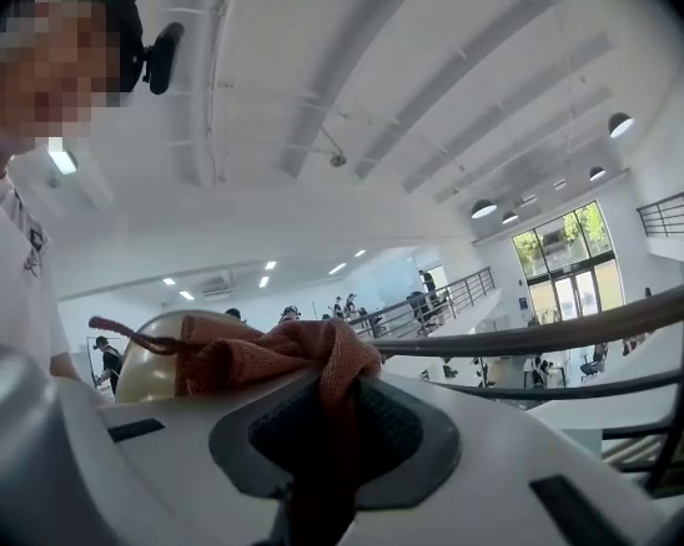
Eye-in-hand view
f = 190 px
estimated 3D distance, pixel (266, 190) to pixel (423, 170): 354 centimetres.
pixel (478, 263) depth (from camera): 616 centimetres.
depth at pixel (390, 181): 417 centimetres.
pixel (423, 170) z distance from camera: 396 centimetres.
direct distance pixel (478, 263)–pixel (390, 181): 478 centimetres.
